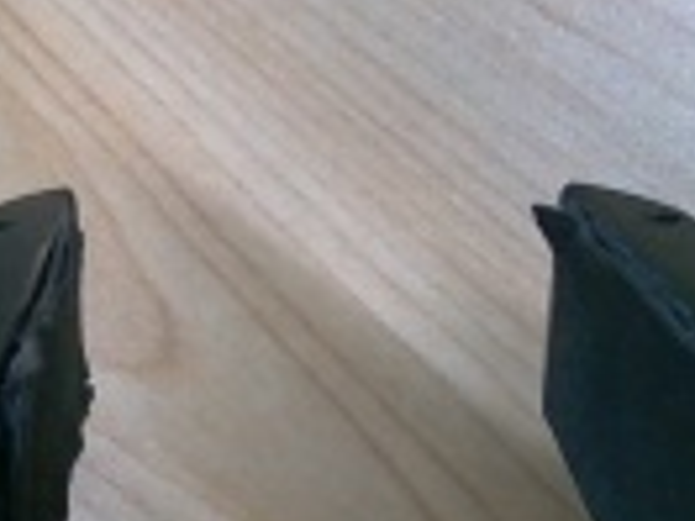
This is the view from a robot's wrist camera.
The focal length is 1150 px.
Need to know if point (x=181, y=134) is further from the camera than point (x=597, y=502).
Yes.
Need to know if point (x=186, y=371) is further from the camera than point (x=581, y=486).
Yes.
How far away does point (x=44, y=55) sit from the point where this was shot?
The depth is 0.132 m.
Find the depth of point (x=155, y=176).
It's about 0.129 m away.
Point (x=444, y=334) is how far from the camera?
Roughly 0.124 m.
Compute the norm of the vector from point (x=44, y=55) to point (x=581, y=486).
Roughly 0.079 m.
How far off is point (x=155, y=176) from point (x=181, y=134)?
It comes to 0.006 m.
Between point (x=597, y=502) and point (x=186, y=371), what's the distance?
I'd say 0.051 m.
